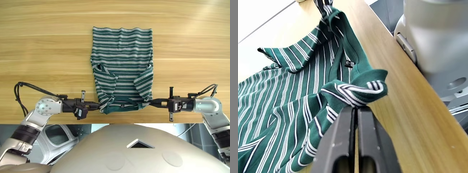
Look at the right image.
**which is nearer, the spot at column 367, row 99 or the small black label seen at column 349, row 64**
The spot at column 367, row 99 is nearer the lens.

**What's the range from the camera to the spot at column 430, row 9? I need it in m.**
0.094 m.

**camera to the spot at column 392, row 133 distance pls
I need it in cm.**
10.7 cm or so.

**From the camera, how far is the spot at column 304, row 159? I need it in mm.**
108 mm from the camera.

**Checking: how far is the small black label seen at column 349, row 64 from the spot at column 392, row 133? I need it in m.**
Estimated: 0.103 m.

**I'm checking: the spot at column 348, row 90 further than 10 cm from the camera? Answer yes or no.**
No

